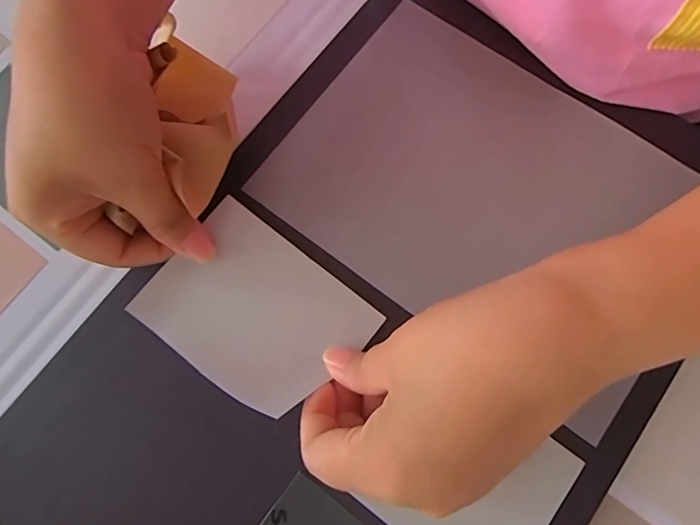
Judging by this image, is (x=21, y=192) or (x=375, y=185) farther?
(x=375, y=185)

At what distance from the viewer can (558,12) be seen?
20.4 centimetres

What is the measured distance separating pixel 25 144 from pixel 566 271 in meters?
0.220

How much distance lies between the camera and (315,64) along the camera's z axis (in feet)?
0.947

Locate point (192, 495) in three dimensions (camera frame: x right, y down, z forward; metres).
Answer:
(-0.075, 0.111, 0.231)

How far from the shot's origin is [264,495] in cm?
23.2

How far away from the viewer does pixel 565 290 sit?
160mm

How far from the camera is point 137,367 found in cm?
25.1

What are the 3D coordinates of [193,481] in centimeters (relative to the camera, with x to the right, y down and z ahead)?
(-7.5, 10.5, 23.2)

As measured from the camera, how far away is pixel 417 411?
16.2 cm

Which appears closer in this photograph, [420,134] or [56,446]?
[56,446]

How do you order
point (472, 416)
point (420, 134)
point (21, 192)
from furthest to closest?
point (420, 134)
point (21, 192)
point (472, 416)

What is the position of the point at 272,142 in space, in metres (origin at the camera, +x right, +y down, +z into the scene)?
(-0.044, -0.069, 0.276)

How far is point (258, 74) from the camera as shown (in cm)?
29.2

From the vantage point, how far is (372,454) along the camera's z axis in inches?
6.56

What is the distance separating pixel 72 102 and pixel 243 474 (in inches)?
7.07

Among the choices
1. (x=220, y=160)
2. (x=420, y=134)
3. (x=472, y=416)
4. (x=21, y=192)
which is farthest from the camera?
(x=420, y=134)

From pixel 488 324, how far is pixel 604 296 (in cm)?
4.0

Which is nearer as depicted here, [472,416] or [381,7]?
[472,416]

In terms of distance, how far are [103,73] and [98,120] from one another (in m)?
0.019

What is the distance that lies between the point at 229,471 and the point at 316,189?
158mm

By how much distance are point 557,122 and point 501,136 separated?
0.101 feet

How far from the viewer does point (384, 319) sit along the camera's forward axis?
9.84 inches
